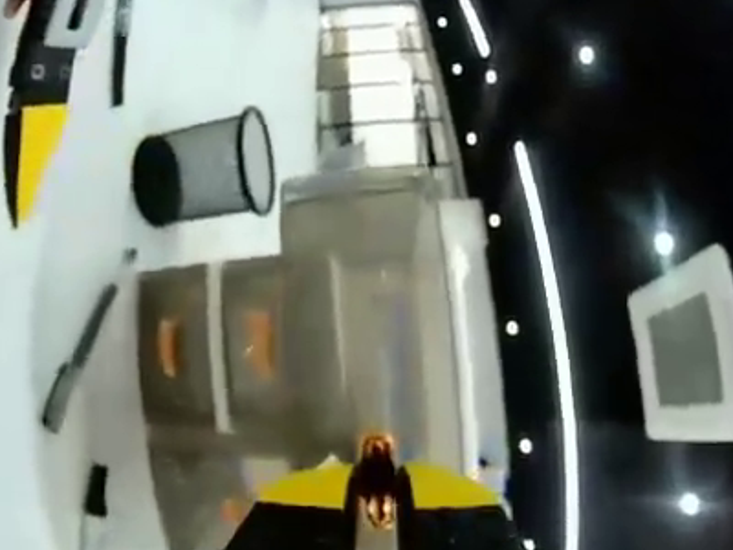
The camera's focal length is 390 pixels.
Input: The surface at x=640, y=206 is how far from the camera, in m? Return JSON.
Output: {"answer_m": 2.13}
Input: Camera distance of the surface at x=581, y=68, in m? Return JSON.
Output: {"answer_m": 2.48}
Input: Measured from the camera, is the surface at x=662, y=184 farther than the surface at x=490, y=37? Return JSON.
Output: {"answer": false}
